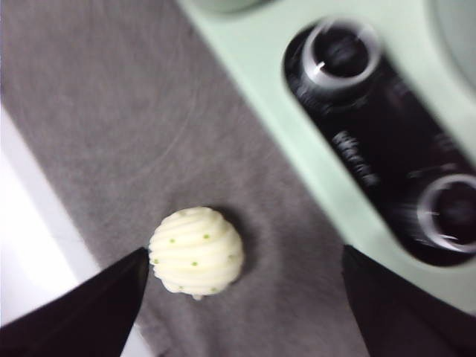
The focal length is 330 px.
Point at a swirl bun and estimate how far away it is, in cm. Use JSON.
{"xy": [196, 251], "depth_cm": 19.1}
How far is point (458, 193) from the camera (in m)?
0.141
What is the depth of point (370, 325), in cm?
9.9
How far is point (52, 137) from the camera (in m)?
0.237
